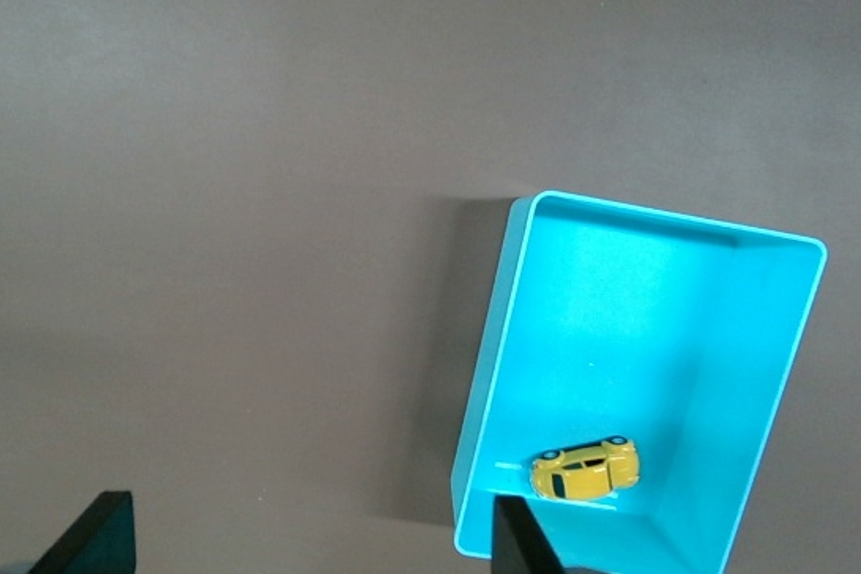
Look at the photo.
Prompt: the car broader than 40 mm
Response: Yes

Prompt: Please tell me how long the car is.
Response: It comes to about 107 mm.

Prompt: Tell me the distance from the camera to the car.
Response: The car sits about 585 mm away.

Prompt: Estimate how far the turquoise bin at 645,324 lies from the car at 585,472 in the physical scene.
Response: My estimate is 155 mm.

Prompt: how far away is the turquoise bin from the camera in this shot
Response: The turquoise bin sits about 591 mm away.

